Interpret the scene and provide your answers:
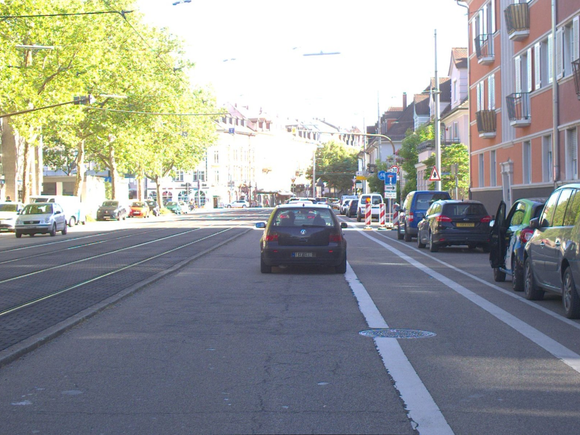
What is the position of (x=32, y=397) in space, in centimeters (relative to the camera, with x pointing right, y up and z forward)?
(-197, -137, 951)

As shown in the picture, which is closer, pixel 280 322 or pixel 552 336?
pixel 552 336

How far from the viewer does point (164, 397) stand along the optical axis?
373 inches

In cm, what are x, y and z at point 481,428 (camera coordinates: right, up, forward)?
(128, -140, 828)

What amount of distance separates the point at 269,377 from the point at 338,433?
231 centimetres

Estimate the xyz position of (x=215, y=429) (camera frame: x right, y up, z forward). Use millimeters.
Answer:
(-492, -1391, 8221)

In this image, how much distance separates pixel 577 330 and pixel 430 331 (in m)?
1.80

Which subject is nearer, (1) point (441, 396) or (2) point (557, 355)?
(1) point (441, 396)

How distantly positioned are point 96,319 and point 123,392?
5359 mm

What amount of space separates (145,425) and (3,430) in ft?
3.02

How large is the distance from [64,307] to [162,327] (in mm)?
2135

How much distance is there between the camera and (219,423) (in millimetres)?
8402

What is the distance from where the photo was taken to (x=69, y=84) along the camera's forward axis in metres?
72.8

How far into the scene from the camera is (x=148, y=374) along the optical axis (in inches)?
423

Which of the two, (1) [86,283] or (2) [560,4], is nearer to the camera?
(1) [86,283]

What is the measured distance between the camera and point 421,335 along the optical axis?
13.8 metres

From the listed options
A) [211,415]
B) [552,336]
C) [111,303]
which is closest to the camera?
[211,415]

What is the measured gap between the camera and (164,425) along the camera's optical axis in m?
8.34

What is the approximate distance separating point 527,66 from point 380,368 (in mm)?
36124

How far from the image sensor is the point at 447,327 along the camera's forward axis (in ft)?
48.0

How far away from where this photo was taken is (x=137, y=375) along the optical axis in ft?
34.8

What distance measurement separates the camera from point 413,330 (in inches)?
560

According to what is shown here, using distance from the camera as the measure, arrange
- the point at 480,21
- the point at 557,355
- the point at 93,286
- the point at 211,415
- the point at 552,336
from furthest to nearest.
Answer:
the point at 480,21
the point at 93,286
the point at 552,336
the point at 557,355
the point at 211,415
